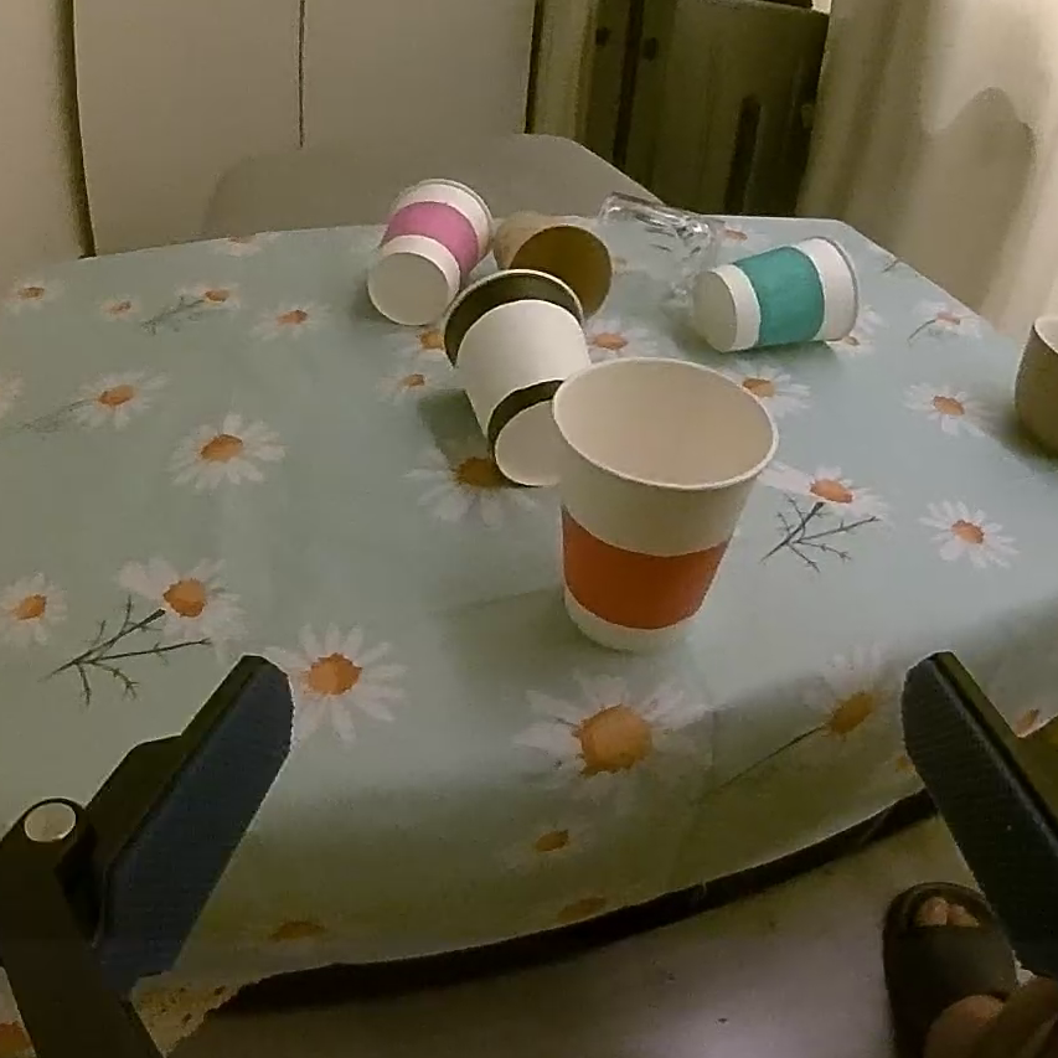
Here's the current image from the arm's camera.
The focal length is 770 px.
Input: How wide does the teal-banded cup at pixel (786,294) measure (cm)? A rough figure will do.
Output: Roughly 6 centimeters.
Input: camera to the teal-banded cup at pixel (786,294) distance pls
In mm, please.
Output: Roughly 459 millimeters.
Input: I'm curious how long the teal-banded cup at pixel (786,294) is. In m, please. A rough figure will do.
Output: Roughly 0.11 meters.
